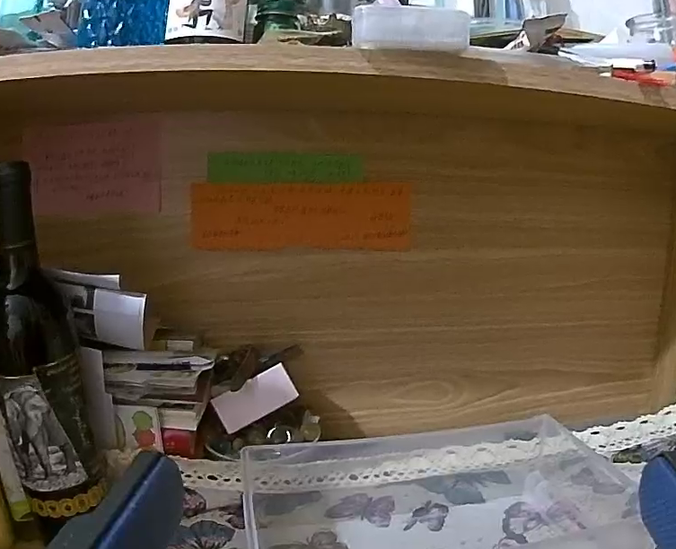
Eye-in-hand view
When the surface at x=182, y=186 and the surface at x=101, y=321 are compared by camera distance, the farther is the surface at x=182, y=186.
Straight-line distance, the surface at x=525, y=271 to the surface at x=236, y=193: 30cm.
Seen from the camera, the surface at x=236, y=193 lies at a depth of 50cm.
